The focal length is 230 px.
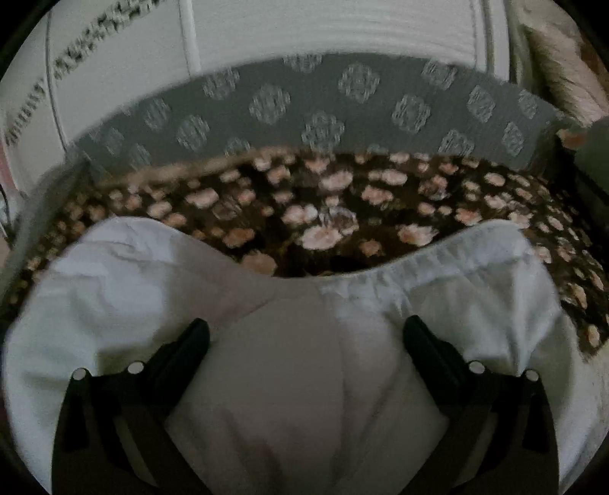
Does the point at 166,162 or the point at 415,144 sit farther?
the point at 166,162

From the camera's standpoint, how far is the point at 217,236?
0.952ft

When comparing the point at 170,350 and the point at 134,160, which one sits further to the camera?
the point at 134,160

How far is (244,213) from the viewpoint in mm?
315

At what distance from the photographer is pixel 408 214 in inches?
10.89

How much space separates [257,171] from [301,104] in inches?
6.61

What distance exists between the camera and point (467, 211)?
10.52 inches

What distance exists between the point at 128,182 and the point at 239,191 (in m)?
0.348

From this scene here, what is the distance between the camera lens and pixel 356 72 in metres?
0.354

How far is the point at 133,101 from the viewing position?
0.395 metres

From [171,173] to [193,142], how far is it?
8.5 cm

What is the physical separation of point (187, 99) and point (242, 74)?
0.458 feet

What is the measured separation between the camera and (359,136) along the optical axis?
411mm

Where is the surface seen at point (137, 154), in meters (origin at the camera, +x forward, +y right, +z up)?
(0.454, -0.440, 0.254)

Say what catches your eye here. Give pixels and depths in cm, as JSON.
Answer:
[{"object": "flowered blanket", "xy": [342, 190], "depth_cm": 32.6}]

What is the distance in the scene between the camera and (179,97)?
395mm

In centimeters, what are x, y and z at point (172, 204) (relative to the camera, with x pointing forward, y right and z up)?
(35.9, -23.5, 8.3)

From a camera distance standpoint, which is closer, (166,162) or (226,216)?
(226,216)
